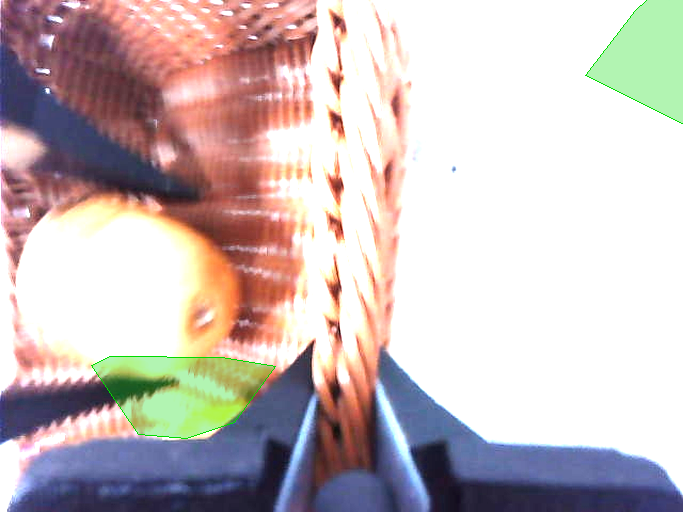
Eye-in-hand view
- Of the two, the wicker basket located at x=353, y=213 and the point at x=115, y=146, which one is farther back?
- The point at x=115, y=146
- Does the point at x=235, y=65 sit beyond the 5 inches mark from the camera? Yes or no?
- Yes
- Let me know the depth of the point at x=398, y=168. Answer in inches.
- About 4 inches
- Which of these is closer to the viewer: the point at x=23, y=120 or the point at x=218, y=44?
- The point at x=23, y=120
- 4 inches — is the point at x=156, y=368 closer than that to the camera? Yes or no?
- No
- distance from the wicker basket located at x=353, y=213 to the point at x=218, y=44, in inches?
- About 6 inches
